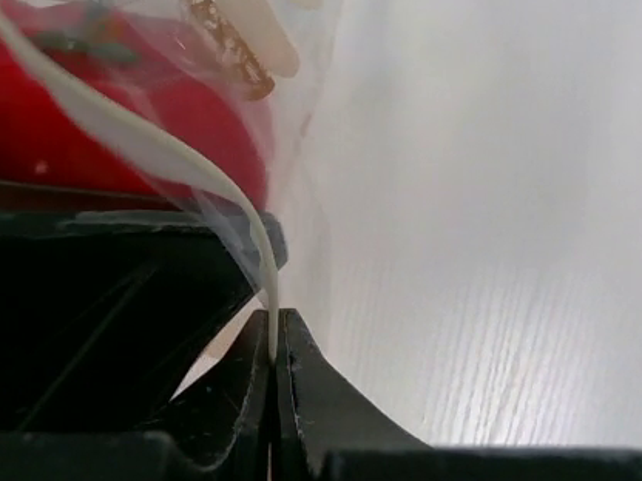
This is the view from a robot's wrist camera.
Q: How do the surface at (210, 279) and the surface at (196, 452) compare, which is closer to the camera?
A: surface at (196, 452)
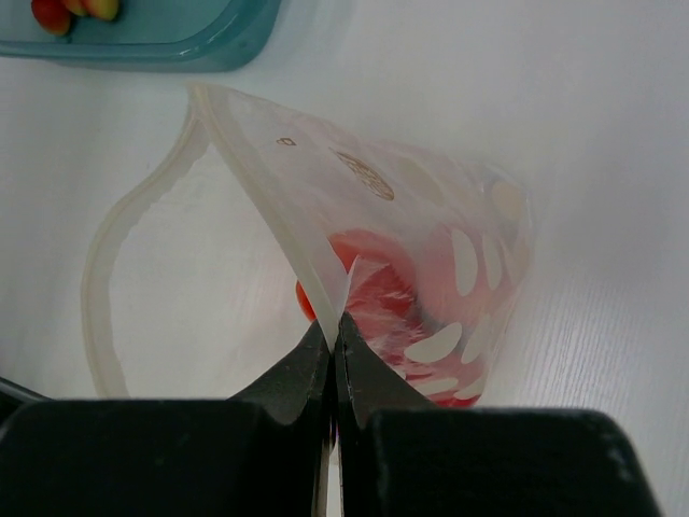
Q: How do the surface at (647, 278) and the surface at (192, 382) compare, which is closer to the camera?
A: surface at (647, 278)
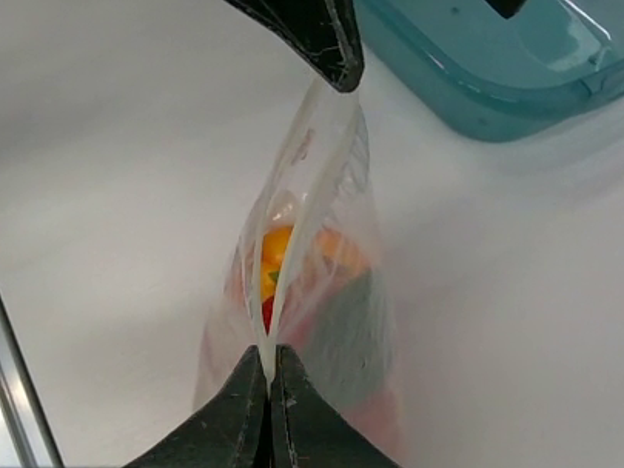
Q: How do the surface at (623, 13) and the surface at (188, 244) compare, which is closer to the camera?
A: surface at (188, 244)
